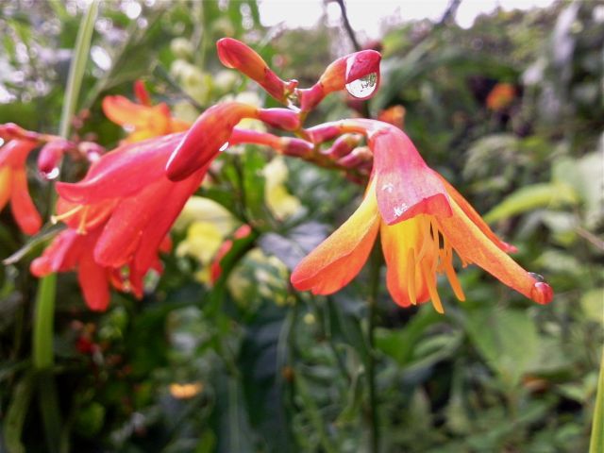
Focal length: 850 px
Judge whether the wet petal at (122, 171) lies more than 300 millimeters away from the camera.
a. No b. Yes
a
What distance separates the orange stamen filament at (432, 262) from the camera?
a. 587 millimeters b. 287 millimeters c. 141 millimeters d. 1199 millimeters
c
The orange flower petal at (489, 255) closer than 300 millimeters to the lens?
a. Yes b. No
a
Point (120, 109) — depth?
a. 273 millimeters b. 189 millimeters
b
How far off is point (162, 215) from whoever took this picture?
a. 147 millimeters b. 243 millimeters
a
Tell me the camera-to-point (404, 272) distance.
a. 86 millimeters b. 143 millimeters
b
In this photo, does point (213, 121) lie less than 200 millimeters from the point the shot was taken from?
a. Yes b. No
a
